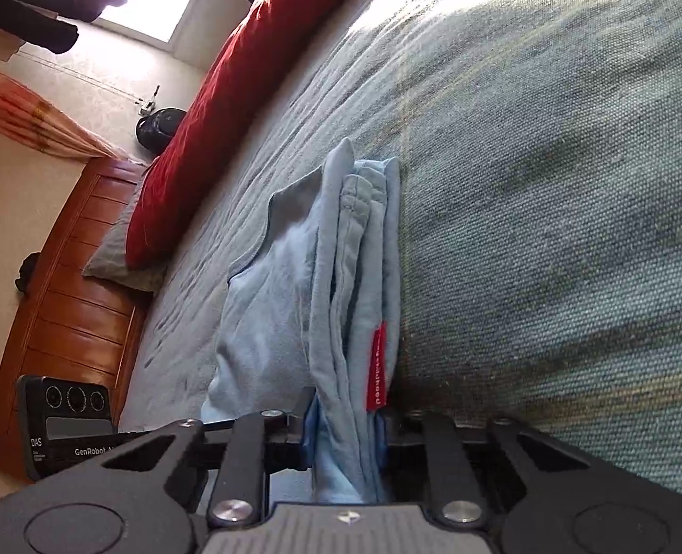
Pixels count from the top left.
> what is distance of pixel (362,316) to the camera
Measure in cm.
About 12.8 cm
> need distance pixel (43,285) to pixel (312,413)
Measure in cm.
About 166.1 cm
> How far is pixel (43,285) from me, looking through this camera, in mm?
About 1249 mm
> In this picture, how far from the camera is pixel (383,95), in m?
About 0.215 m
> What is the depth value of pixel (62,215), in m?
About 1.415 m
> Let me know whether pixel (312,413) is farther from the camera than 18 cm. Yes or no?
No
